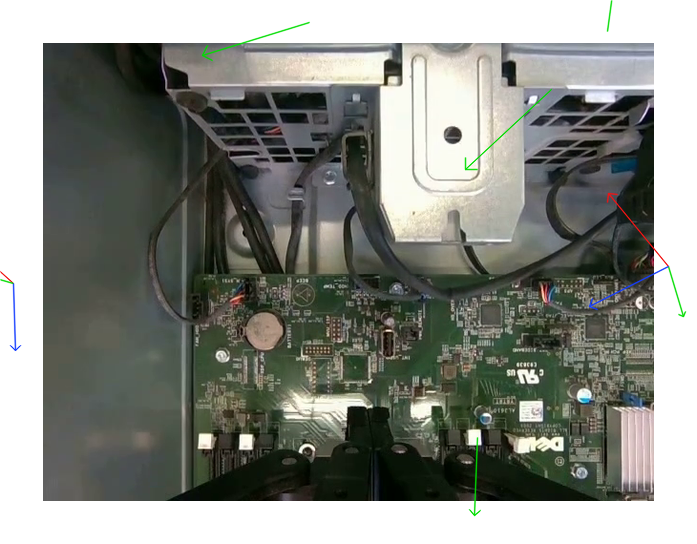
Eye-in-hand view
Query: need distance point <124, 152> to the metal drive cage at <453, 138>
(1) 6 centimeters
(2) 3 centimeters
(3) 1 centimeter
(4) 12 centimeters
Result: 4
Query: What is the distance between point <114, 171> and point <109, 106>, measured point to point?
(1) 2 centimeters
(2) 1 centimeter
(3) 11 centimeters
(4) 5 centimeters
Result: 1
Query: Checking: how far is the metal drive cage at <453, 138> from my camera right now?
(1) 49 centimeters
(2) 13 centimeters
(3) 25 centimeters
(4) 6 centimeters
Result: 2
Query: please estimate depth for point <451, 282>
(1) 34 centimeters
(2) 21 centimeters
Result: 2
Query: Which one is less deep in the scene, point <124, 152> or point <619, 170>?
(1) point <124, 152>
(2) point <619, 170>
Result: 1
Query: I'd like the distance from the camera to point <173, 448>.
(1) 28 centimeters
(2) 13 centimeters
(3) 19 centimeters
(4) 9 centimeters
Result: 3
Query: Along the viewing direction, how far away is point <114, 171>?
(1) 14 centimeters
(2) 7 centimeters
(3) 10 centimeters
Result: 1
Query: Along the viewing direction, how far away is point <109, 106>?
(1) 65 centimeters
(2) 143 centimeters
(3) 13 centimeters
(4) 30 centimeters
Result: 3
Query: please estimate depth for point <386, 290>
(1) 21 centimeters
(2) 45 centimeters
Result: 1
